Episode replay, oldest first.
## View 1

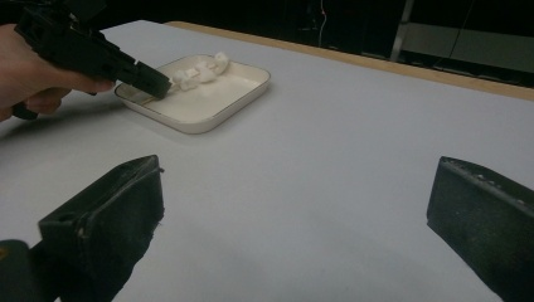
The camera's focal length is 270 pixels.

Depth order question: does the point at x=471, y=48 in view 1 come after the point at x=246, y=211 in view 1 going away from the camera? Yes.
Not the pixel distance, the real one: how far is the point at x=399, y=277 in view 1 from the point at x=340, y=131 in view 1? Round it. 15 centimeters.
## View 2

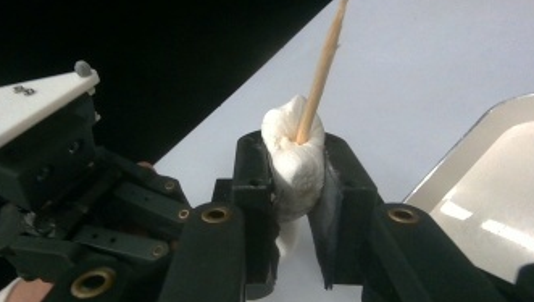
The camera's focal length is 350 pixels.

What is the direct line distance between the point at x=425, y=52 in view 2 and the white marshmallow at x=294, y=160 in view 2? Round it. 29 centimeters.
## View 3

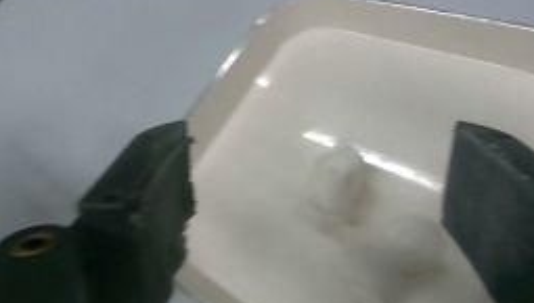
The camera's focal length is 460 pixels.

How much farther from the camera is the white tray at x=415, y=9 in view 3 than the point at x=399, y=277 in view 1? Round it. 3 centimeters.
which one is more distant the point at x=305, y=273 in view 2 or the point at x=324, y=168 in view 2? The point at x=305, y=273 in view 2.
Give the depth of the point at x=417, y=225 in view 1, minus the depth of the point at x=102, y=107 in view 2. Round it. -84 centimeters.
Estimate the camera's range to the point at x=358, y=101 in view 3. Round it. 20 centimeters.
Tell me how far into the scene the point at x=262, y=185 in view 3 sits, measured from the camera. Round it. 20 centimeters.
